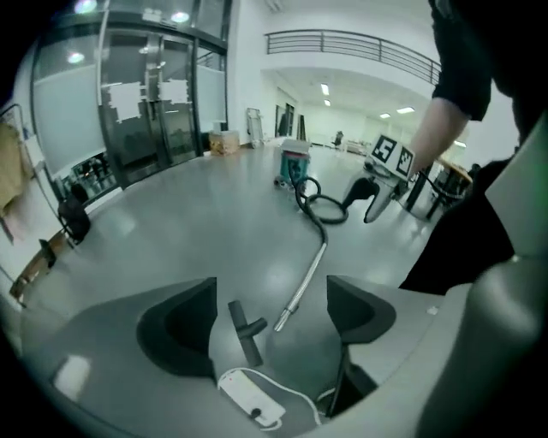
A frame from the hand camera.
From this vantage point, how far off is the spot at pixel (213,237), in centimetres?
approximately 74.5 centimetres

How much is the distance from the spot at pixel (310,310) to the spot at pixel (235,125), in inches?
approximately 141.5 inches

